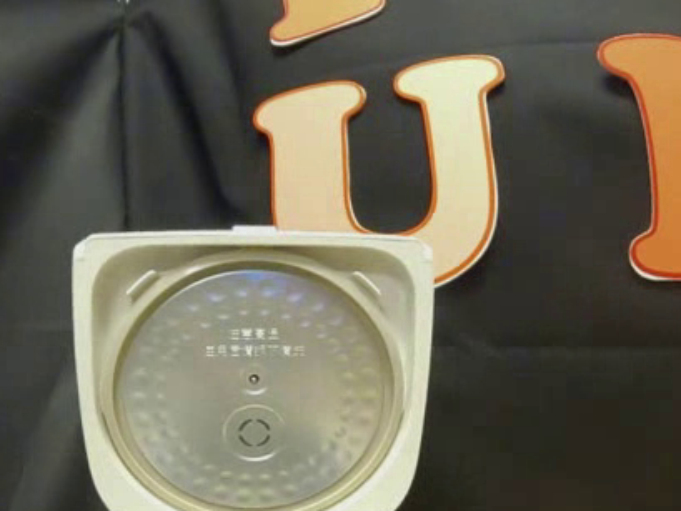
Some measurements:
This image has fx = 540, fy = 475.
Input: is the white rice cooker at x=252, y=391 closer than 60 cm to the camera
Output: yes
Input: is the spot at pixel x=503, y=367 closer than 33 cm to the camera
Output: no
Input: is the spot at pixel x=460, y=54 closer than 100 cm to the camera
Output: yes
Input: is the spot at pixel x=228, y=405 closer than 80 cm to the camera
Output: yes
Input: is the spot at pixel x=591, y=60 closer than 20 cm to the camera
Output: no
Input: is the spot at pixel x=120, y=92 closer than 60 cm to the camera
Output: no
